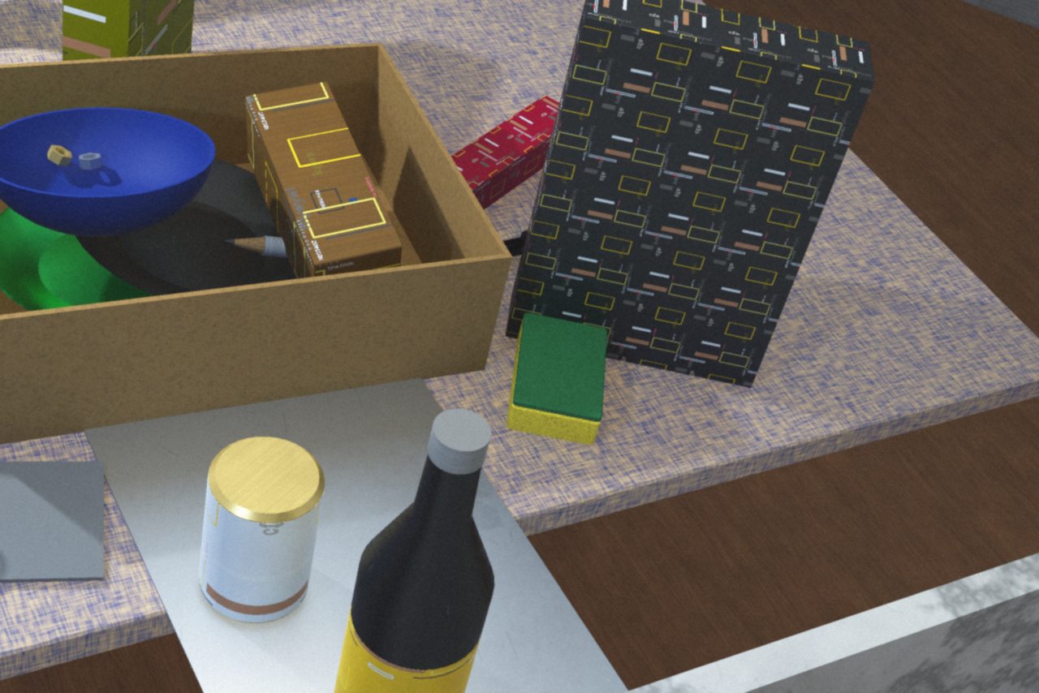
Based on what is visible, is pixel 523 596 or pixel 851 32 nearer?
pixel 523 596

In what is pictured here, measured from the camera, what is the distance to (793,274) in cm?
124.8

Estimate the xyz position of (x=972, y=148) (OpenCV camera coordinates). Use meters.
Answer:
(0.861, -0.376, 2.997)

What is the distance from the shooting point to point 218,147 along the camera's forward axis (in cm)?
139.6

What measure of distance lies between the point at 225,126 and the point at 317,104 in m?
0.130

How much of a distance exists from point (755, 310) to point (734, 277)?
3.8 centimetres

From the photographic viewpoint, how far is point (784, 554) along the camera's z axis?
2117mm

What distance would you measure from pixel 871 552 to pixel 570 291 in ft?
3.377

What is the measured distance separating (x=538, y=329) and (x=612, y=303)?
64 millimetres

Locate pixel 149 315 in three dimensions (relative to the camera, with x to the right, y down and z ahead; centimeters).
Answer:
(-25.8, -2.2, 109.9)

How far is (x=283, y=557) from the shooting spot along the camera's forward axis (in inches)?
39.69

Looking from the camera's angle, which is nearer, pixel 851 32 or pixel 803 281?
pixel 803 281

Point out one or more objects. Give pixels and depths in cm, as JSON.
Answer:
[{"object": "bowl", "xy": [124, 169], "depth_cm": 125.9}, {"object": "can", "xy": [260, 528], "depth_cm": 98.3}]

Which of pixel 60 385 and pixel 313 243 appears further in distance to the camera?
pixel 313 243

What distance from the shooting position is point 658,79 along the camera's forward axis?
114.4 centimetres

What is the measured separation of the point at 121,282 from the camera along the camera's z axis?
1266mm

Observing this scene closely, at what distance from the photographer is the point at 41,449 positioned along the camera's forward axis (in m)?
1.130

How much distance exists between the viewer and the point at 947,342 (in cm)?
143.1
